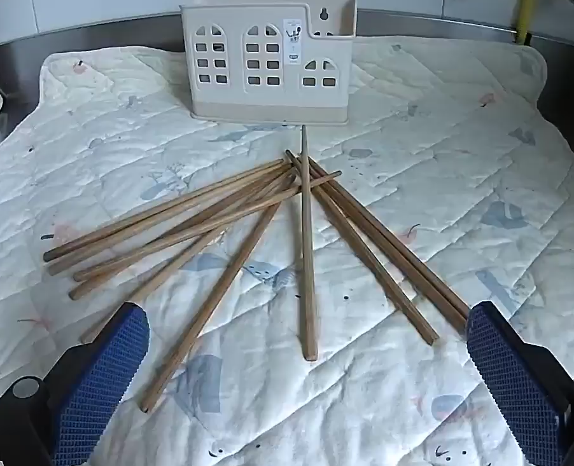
How far off is the spot at pixel (153, 302) from whoever took this picture (millimetres)?
Answer:
about 256 mm
What distance is the spot at pixel (90, 390) from the camera at (millimetres)?
Answer:
about 76 mm
What's the z-distance of the spot at pixel (347, 378) from the camera (millimetres)?
Answer:
about 213 mm
How far away from the viewer does the spot at pixel (252, 114) sit (millimetres)?
Answer:
about 439 mm
Report the depth value at the spot at pixel (140, 140). Answer in millimetres.
Answer:
about 421 mm
What depth would a depth sensor at the camera report for the spot at pixel (158, 457) (millimetres)?
Answer:
about 177 mm
How far are the spot at pixel (153, 302) and the spot at pixel (98, 299) from each other (millimetres)?
Answer:
about 45 mm
